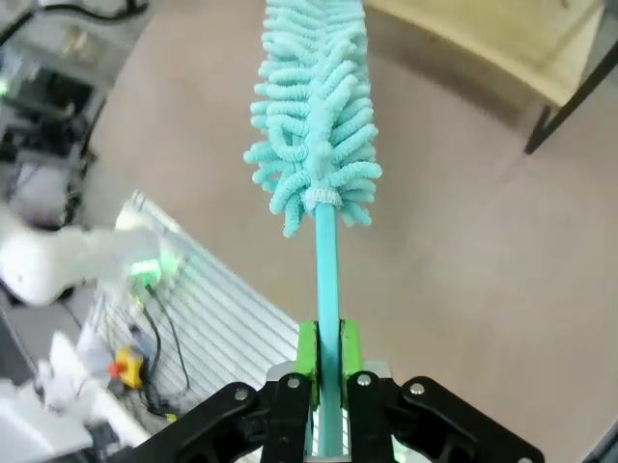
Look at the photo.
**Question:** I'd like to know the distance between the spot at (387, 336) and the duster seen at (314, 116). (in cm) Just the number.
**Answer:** 38.7

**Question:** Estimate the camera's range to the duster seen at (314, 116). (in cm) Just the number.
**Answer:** 15.4

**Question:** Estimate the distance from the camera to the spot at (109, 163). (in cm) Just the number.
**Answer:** 75.4

